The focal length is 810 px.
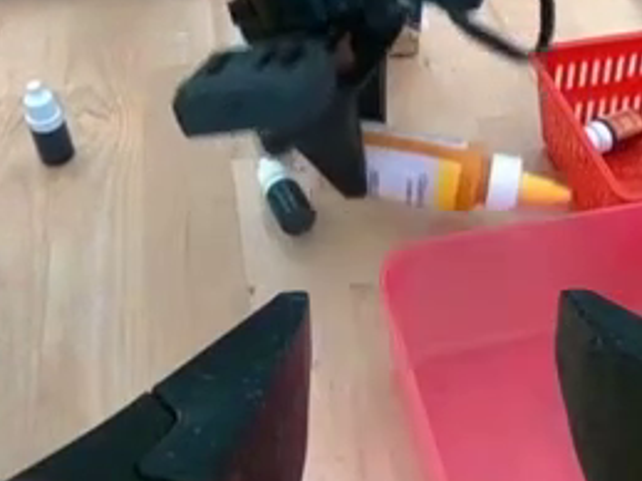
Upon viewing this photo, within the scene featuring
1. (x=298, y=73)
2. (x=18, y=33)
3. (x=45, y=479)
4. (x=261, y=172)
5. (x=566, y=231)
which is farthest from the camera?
(x=18, y=33)

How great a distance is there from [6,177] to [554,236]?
0.953 feet

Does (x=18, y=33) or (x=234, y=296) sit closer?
(x=234, y=296)

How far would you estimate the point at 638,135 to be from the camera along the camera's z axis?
1.393 feet

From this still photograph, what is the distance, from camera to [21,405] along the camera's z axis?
1.134 feet

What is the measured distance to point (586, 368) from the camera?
9.5cm

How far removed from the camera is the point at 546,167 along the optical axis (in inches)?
16.76

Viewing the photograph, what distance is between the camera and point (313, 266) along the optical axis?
388 mm

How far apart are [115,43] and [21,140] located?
9.9cm

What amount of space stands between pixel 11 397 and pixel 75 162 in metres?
0.14

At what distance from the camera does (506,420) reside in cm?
33.1

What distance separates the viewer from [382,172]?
0.37 m

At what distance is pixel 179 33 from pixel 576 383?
468mm

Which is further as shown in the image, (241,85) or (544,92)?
(544,92)

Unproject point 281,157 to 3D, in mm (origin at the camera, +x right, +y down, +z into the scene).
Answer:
(-21, -45, 434)

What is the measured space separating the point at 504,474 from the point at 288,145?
17.6 cm

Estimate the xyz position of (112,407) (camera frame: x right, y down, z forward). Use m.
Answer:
(-0.086, 0.069, 0.343)

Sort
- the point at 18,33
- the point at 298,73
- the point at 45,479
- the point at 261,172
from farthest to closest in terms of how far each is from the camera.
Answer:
the point at 18,33
the point at 261,172
the point at 298,73
the point at 45,479

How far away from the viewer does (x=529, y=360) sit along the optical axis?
348 millimetres

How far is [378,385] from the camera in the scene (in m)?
0.34

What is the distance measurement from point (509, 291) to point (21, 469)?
0.683 ft

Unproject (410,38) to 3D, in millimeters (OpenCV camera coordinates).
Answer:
(56, -126, 489)

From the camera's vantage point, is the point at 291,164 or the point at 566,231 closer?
the point at 566,231
